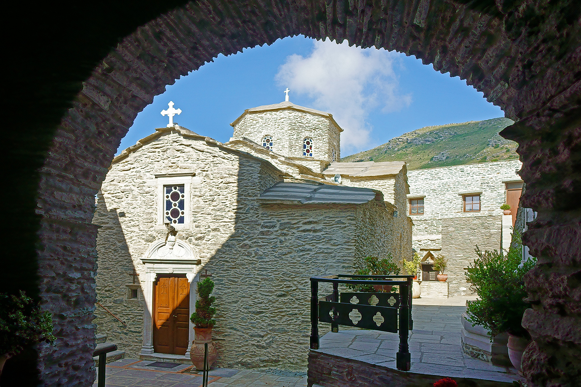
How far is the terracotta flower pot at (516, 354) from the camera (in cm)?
333.8
